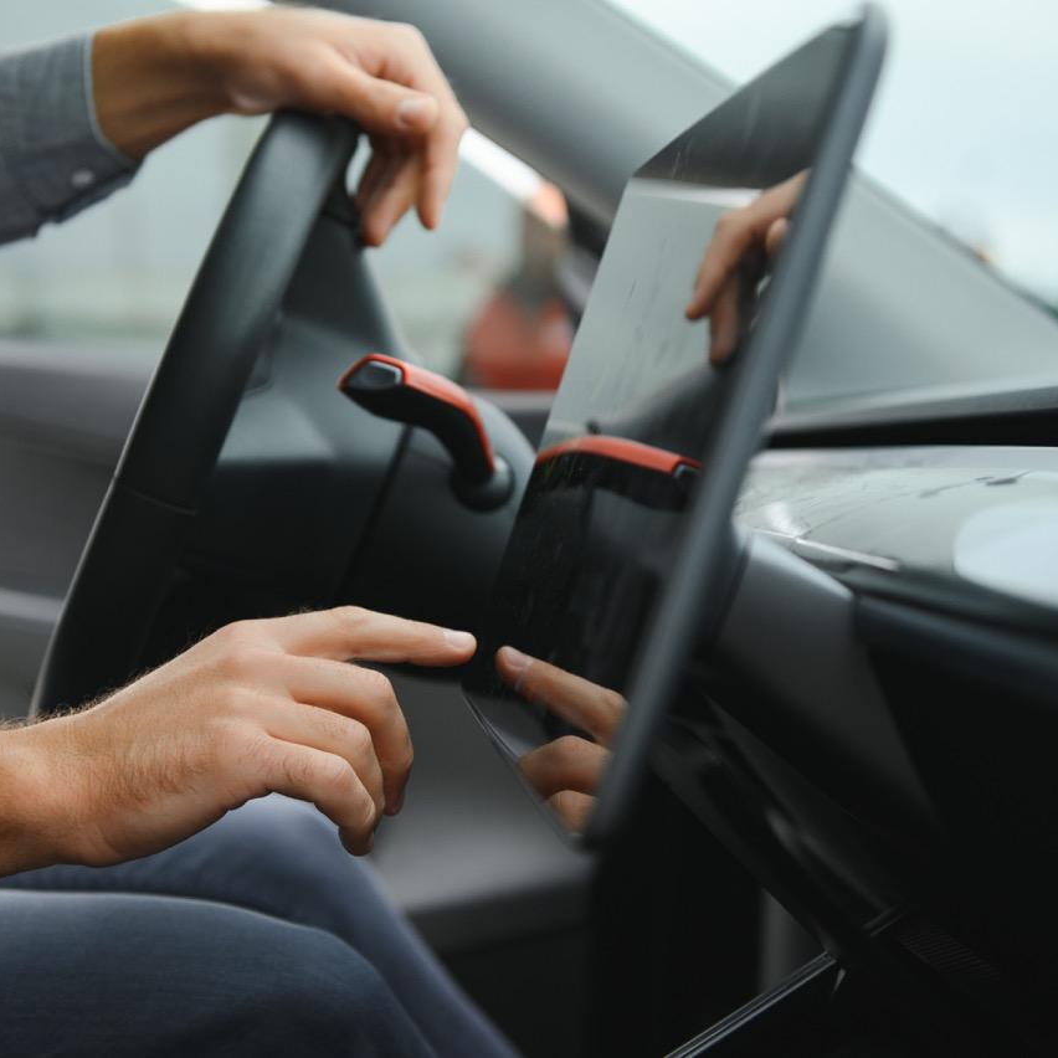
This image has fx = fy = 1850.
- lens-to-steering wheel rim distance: 89.8cm
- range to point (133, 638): 94.1cm
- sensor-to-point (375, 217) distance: 100.4cm
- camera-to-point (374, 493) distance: 103.0cm
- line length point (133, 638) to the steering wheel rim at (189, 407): 12.8cm
